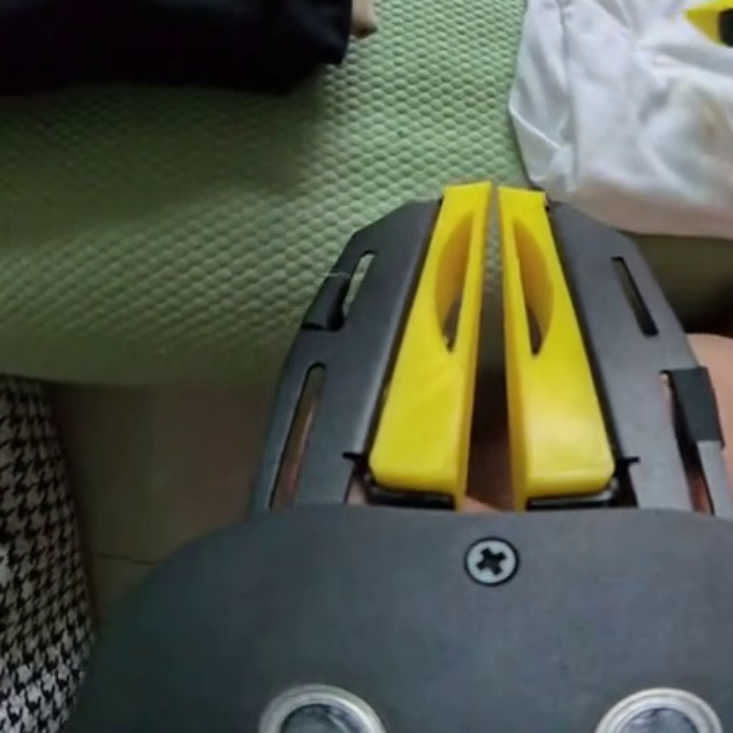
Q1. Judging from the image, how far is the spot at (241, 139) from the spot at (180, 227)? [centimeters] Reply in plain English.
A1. The segment joining the spot at (241, 139) and the spot at (180, 227) has a length of 5.1 centimeters.

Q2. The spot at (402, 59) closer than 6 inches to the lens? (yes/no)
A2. No

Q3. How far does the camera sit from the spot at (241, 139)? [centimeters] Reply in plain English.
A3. The estimated depth of the spot at (241, 139) from the camera is 20.4 centimeters.

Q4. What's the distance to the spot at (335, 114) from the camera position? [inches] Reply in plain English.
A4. The spot at (335, 114) lies at roughly 8.3 inches from the camera.

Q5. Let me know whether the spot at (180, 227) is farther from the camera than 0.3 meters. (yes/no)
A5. No

